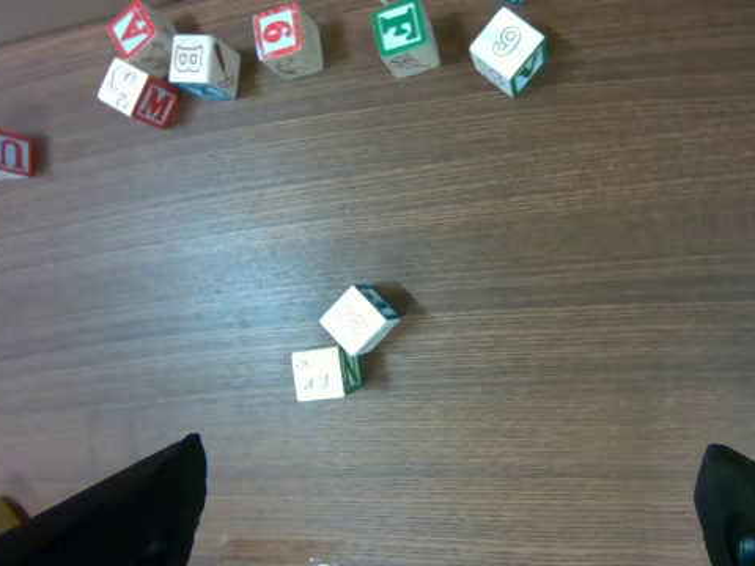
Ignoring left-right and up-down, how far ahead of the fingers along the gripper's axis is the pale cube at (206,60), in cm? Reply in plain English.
The approach depth from the fingertips to the pale cube at (206,60) is about 27 cm.
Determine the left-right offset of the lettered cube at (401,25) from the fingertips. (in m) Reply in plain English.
Compared with the fingertips, the lettered cube at (401,25) sits off to the side by 0.03 m to the left.
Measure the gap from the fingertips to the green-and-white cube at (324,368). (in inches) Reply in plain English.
The gap between the jaw tips and the green-and-white cube at (324,368) is about 8 in.
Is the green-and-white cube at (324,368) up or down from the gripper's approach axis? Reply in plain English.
For pointing at the green-and-white cube at (324,368), the required vertical shift in the gripper's frame is down.
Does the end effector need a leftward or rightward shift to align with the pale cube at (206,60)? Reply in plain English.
Relative to the gripper, the pale cube at (206,60) is on the left.
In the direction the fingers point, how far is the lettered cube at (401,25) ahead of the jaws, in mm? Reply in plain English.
In the pointing direction, the distance still to close between the jaws and the lettered cube at (401,25) is 253 mm.
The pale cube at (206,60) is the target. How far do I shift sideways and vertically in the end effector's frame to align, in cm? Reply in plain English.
The alignment correction needed for the pale cube at (206,60) in the gripper's frame is 15 cm to the left and 7 cm up.
